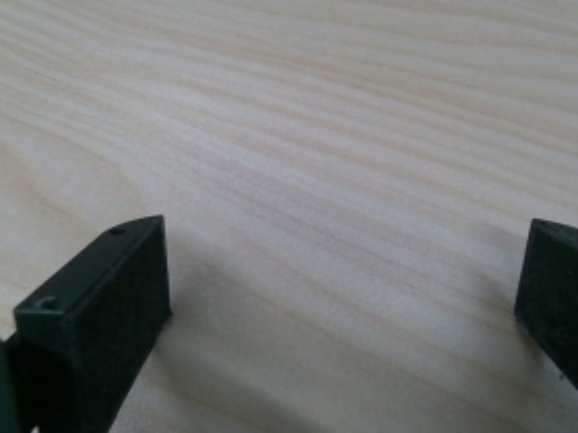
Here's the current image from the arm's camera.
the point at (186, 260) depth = 0.11 m
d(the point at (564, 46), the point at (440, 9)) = 0.04 m
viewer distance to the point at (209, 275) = 0.11 m
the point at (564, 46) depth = 0.14 m
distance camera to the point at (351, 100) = 0.13 m
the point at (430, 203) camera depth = 0.11 m
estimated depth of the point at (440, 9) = 0.15 m
